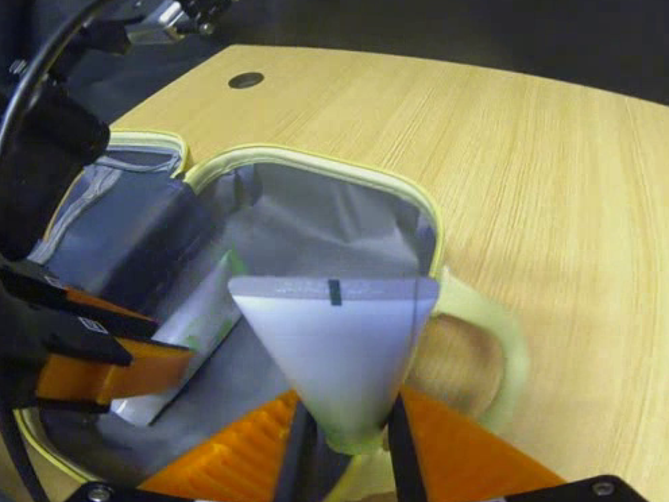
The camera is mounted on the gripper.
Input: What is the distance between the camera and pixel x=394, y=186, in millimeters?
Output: I'd say 303 mm.
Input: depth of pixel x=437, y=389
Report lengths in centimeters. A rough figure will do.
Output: Roughly 27 cm from the viewpoint.
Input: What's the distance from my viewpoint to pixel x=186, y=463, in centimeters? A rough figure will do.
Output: The camera is 10 cm from pixel x=186, y=463.
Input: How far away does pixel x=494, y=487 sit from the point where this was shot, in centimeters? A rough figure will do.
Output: 9 cm from the camera.
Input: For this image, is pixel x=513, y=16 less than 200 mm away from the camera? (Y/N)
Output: N
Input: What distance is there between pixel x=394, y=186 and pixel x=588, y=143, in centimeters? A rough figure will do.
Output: Looks like 27 cm.
